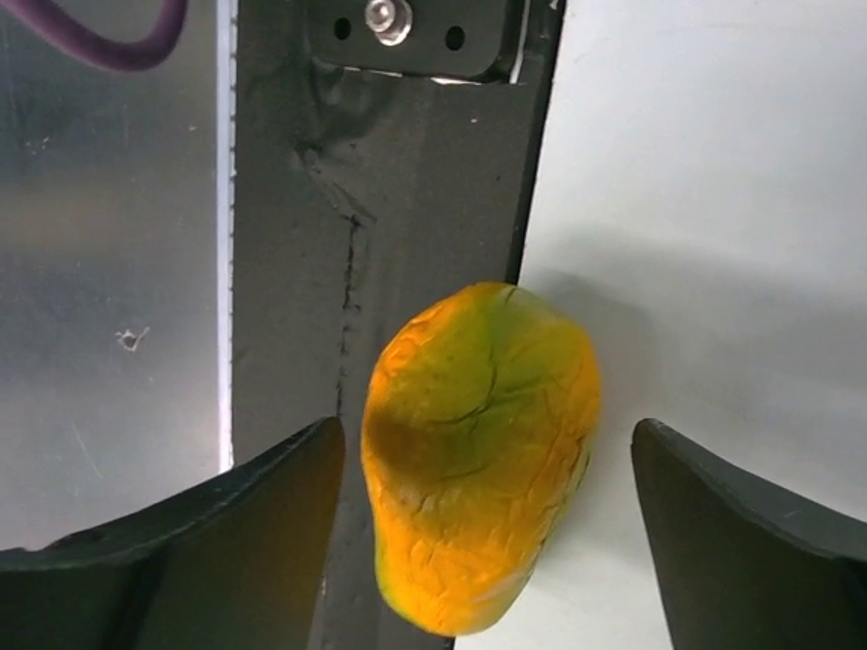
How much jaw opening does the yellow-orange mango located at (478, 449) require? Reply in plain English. The yellow-orange mango located at (478, 449) is roughly 5.7 centimeters across.
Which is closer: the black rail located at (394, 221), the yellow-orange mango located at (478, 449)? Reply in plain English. Of the black rail located at (394, 221) and the yellow-orange mango located at (478, 449), the shallower in depth is the yellow-orange mango.
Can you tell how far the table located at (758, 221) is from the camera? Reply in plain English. From the lens, the table located at (758, 221) is about 14.8 centimeters away.
